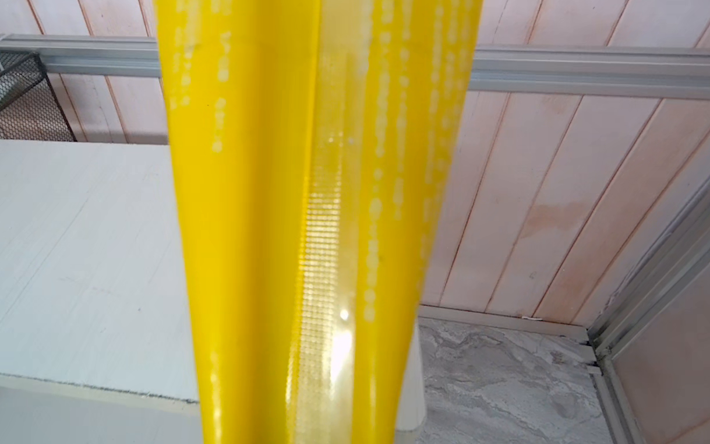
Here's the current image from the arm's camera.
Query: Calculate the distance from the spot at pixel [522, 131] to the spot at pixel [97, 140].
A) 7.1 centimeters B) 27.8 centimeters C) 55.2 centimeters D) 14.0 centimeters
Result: C)
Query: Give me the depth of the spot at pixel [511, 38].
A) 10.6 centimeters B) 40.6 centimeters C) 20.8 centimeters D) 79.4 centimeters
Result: B)
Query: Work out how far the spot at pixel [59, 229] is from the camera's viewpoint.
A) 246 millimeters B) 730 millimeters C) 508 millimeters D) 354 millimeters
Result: A)
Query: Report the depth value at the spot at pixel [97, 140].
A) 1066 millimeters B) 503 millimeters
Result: B)
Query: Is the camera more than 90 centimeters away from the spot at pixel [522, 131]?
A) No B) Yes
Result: A)
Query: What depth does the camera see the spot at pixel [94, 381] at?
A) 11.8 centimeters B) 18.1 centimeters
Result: B)
